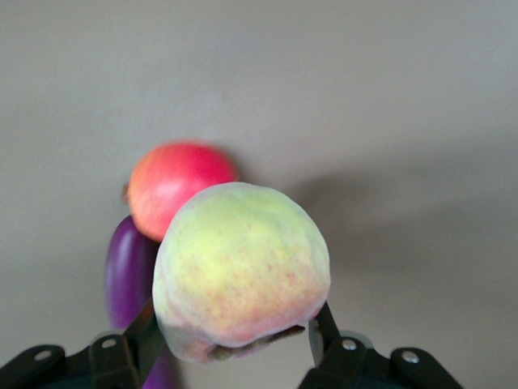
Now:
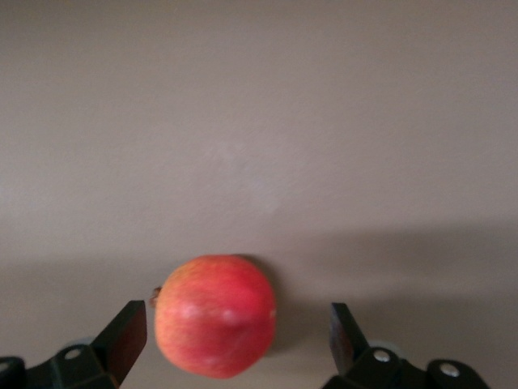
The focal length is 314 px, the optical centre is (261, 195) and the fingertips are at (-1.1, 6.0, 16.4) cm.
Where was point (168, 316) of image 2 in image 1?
[141, 197]
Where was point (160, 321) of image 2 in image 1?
[135, 203]
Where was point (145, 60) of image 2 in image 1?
out of view
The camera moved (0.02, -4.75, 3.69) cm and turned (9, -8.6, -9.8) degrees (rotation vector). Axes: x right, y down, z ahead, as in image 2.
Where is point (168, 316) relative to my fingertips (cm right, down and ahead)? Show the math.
Same point in image 1: (141, 197)
Lens distortion: small
Without the rotation = (141, 197) rotated by (-9, 8.6, 9.8) degrees = (189, 229)
Disparity in y = 229 - 316 = -87 px
Pixels from centre = 229 - 195 = 34 px
Depth = (focal length × move down - pixels from centre × move ahead) / disparity = (314 × (-4.75) - 34 × 3.69) / (-87) = (-1491.5 - 125.46) / (-87) = -1616.96 / (-87) = 18.6 cm
Right of the camera = (x - centre x) × depth / focal length = (168 - 261) × 18.6 / 314 = -5.5 cm
Down from the camera = (y - centre y) × depth / focal length = (316 - 195) × 18.6 / 314 = 7.2 cm
From the fingertips = (right, down, depth) - fingertips = (-5.5, 7.2, 18.6) - (-1.1, 6.0, 16.4) = (-4.4, 1.2, 2.2) cm
Between the fingers? no
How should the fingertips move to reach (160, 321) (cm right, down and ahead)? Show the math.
Same point in image 1: (135, 203)
Lens distortion: small
Without the rotation = (135, 203) rotated by (-9, 8.6, 9.8) degrees = (182, 234)
Disparity in y = 234 - 321 = -87 px
Pixels from centre = 234 - 195 = 39 px
Depth = (focal length × move down - pixels from centre × move ahead) / disparity = (314 × (-4.75) - 39 × 3.69) / (-87) = (-1491.5 - 143.91) / (-87) = -1635.41 / (-87) = 18.8 cm
Right of the camera = (x - centre x) × depth / focal length = (160 - 261) × 18.8 / 314 = -6.0 cm
Down from the camera = (y - centre y) × depth / focal length = (321 - 195) × 18.8 / 314 = 7.5 cm
From the fingertips = (right, down, depth) - fingertips = (-6.0, 7.5, 18.8) - (-1.1, 6.0, 16.4) = (-4.9, 1.5, 2.4) cm
Between the fingers? no
